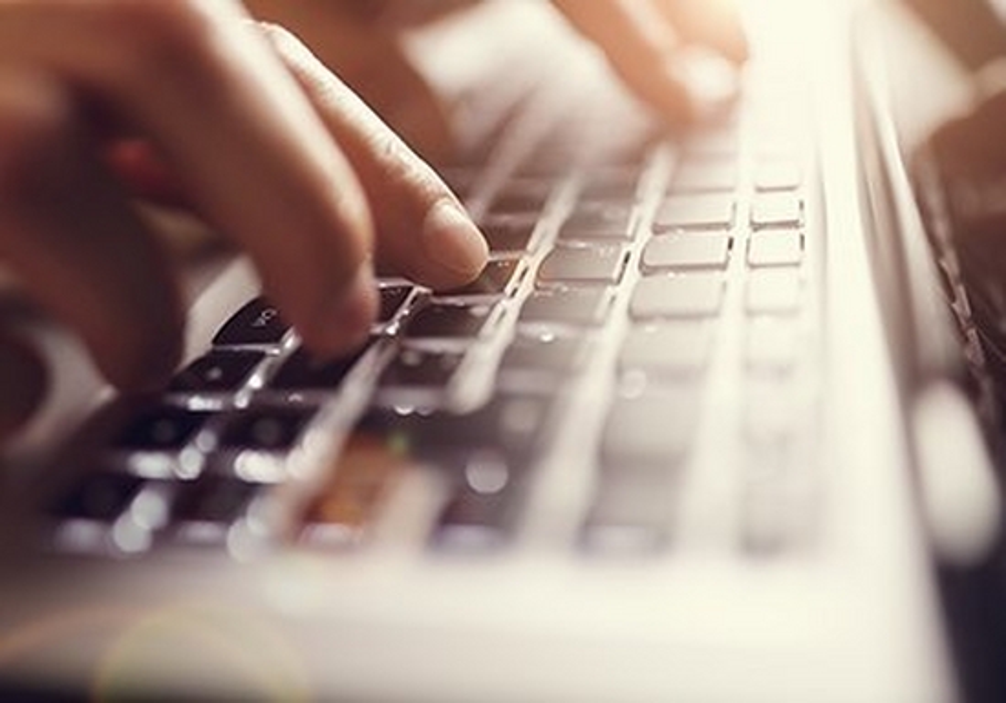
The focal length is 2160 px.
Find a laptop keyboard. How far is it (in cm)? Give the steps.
Pixel: (513, 374)
Edges: (52, 517), (820, 281)
Apparent size = √((820 - 52)² + (517 - 281)²) = 803 px
Real size ≈ 11.0 cm
Depth = focal length · real size / apparent size = 2160 · 11.0 / 803 = 29.6 cm
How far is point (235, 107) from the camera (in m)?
0.30
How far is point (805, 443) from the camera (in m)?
0.27
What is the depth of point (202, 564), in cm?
26.2
